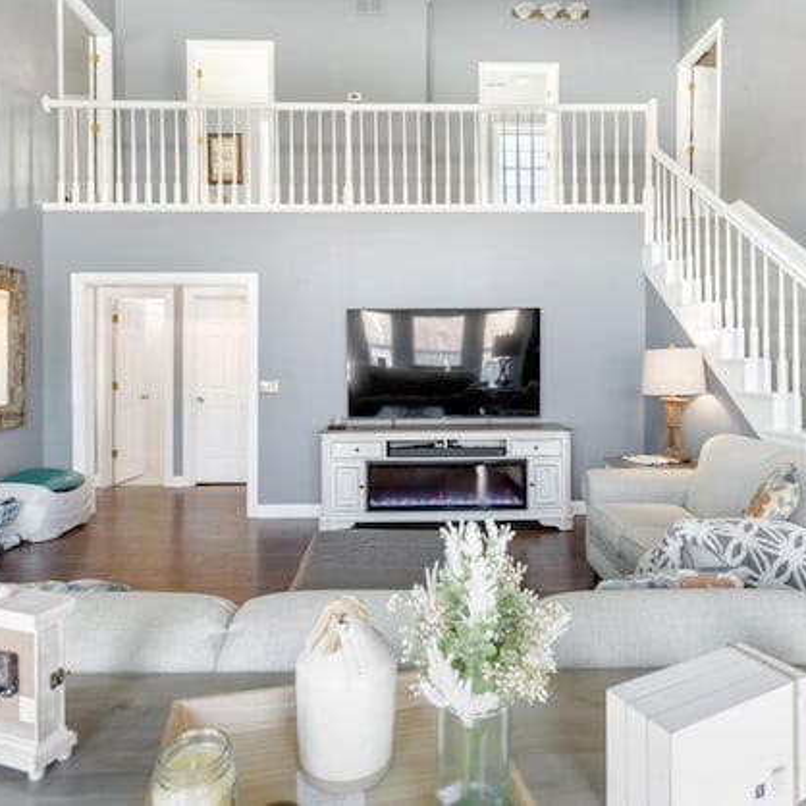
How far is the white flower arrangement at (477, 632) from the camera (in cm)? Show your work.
Opposite edges: (467, 520), (467, 719)
Actual size: about 21.8 cm
Apparent size = 719 - 520 = 199 px
Focal length: about 690 px
Distance = focal length * actual size / apparent size = 690 * 21.8 / 199 = 75.6 cm
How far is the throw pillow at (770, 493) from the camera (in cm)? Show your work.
Opposite edges: (794, 463), (759, 519)
Actual size: about 26.6 cm
Apparent size = sqrt((794 - 759)^2 + (519 - 463)^2) = 66 px
Distance = focal length * actual size / apparent size = 690 * 26.6 / 66 = 278.1 cm
